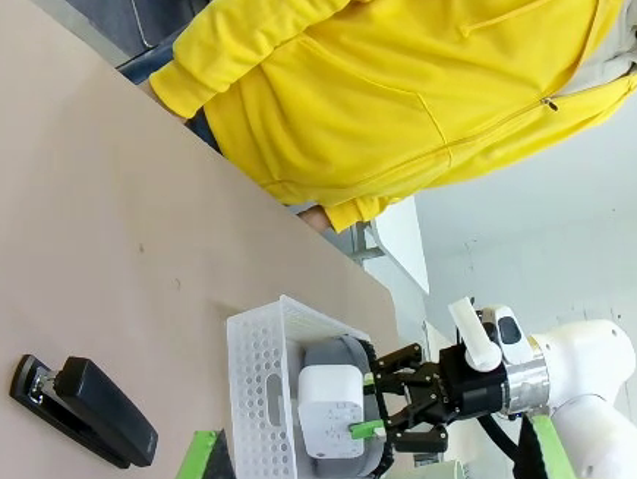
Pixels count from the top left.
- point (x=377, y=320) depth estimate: 108 centimeters.
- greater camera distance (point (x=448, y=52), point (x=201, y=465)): Point (x=448, y=52).
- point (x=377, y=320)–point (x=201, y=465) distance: 99 centimeters.
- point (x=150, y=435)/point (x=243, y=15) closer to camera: Point (x=150, y=435).
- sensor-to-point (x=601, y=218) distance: 321 centimeters.
